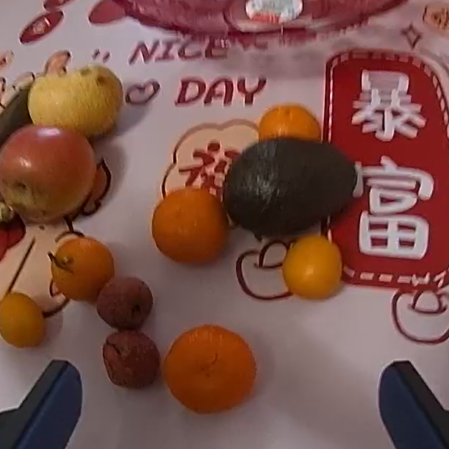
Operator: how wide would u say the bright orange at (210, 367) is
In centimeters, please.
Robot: 4.4 centimeters
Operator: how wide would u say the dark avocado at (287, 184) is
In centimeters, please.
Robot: 7.5 centimeters
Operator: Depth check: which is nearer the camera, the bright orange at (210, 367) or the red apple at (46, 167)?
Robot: The bright orange
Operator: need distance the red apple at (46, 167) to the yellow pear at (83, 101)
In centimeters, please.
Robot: 6.1 centimeters
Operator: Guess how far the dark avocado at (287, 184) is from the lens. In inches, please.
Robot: 9.2 inches
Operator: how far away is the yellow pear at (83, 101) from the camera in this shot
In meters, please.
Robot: 0.292 meters
